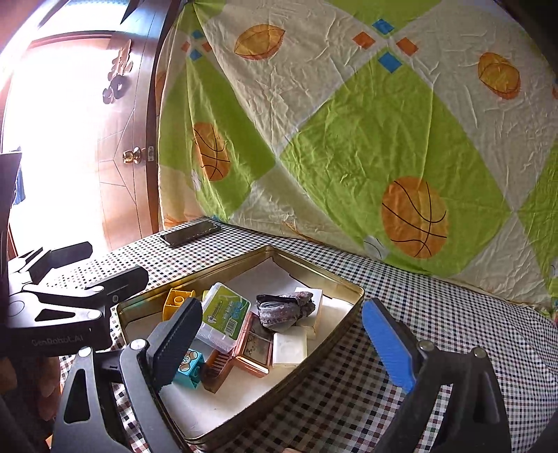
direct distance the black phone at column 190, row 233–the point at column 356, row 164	0.42 m
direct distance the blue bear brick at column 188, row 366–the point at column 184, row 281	0.13 m
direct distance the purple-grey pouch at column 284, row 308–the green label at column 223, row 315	0.07 m
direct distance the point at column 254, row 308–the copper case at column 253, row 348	0.09 m
